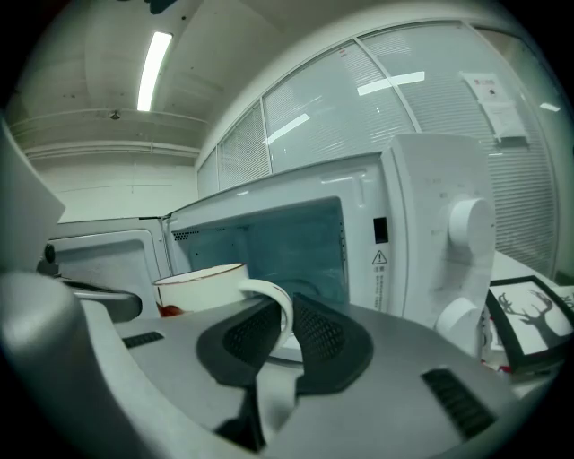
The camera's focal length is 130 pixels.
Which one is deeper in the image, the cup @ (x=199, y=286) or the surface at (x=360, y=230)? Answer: The surface at (x=360, y=230)
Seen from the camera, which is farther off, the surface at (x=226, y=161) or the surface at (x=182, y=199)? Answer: The surface at (x=182, y=199)
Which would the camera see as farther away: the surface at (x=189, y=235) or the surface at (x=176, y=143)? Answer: The surface at (x=176, y=143)
